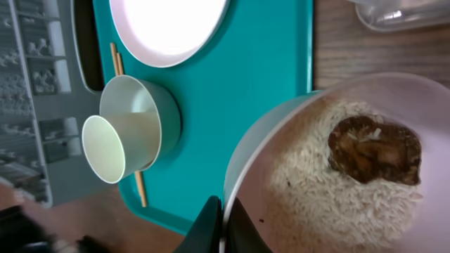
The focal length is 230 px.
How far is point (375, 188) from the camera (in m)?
0.109
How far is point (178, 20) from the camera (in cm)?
26.2
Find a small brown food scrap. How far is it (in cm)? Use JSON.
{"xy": [375, 148], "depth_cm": 10.7}
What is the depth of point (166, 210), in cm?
34.3
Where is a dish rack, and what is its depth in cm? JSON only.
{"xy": [50, 80], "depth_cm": 31.6}
